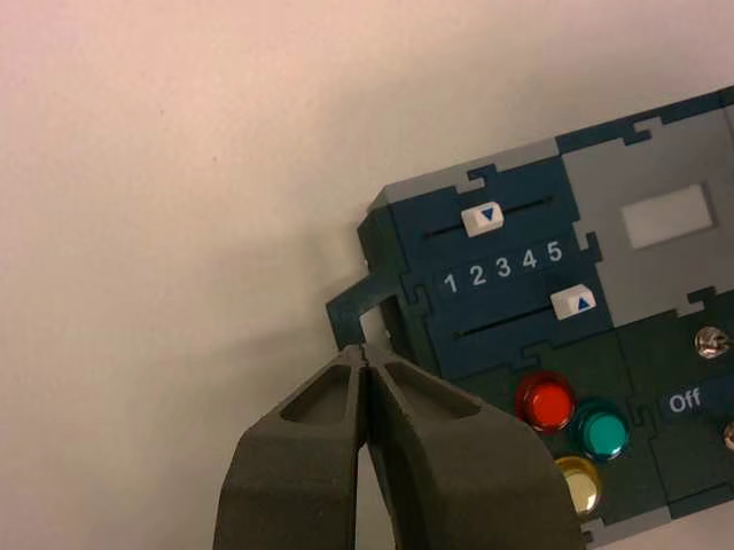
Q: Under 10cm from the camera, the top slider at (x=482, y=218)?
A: No
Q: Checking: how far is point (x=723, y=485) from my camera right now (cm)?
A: About 28.4cm.
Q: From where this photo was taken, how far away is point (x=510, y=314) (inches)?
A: Close to 10.7in.
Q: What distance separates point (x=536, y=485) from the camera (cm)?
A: Its depth is about 7.2cm.
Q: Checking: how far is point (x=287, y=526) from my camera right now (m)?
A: Roughly 0.068m from the viewpoint.
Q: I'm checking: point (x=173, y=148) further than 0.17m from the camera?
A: Yes
